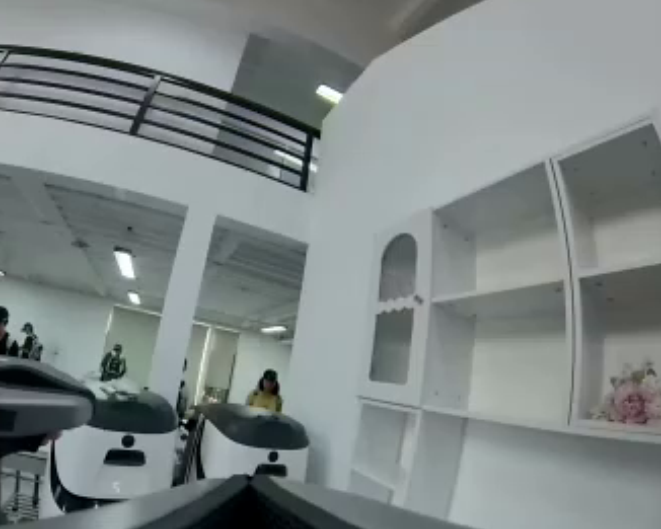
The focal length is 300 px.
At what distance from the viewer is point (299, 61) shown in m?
3.547

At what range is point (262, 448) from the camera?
3.781 feet

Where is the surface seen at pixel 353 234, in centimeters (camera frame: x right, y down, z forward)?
(13.9, -18.1, 189.4)

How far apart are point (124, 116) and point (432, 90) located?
7.160 feet

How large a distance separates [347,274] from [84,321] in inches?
228.06

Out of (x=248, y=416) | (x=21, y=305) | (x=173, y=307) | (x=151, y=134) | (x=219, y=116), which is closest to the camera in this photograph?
(x=248, y=416)

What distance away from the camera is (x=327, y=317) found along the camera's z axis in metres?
1.882

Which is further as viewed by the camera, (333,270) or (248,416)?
(333,270)

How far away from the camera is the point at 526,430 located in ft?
2.546

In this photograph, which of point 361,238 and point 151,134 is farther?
point 151,134

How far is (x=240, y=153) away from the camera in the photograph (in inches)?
101.06

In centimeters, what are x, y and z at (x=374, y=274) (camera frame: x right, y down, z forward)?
(16.7, 3.7, 121.3)

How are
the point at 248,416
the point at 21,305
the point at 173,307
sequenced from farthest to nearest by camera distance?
the point at 21,305
the point at 173,307
the point at 248,416

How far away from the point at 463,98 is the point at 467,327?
3.446ft

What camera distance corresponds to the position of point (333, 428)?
4.821 feet

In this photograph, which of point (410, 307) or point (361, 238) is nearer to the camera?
point (410, 307)

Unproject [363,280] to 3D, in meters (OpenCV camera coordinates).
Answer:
(0.179, 0.084, 1.675)

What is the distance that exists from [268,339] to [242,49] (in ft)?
15.956

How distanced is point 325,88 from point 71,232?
3557mm

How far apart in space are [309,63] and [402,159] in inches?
107.00

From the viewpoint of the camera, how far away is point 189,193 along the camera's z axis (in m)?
2.037

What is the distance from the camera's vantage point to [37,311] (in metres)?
4.285

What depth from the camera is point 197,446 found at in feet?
3.964
